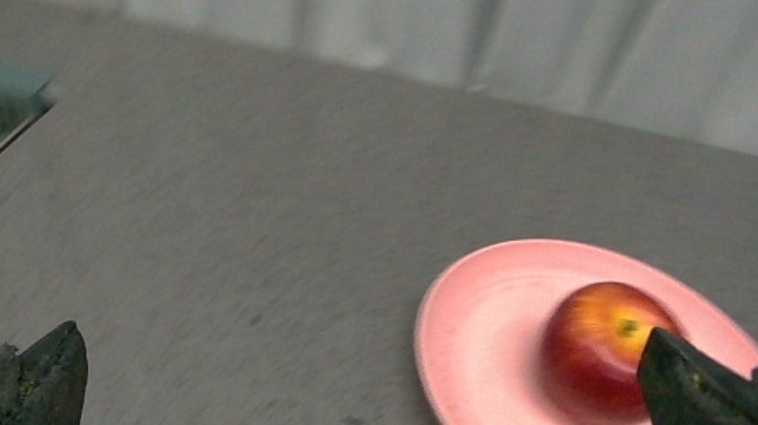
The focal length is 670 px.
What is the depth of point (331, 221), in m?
0.531
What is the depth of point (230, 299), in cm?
45.7
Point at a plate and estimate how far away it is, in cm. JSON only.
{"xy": [487, 397], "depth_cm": 40.6}
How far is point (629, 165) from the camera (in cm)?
63.7
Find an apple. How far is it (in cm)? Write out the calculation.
Location: (594, 337)
Edges: (575, 415), (634, 287)
Span in pixels = sqrt((634 - 575)**2 + (415 - 287)**2) = 141 px
True span ~ 8.2 cm
Distance = focal length * true span / span in pixels = 670 * 8.2 / 141 = 39.0 cm
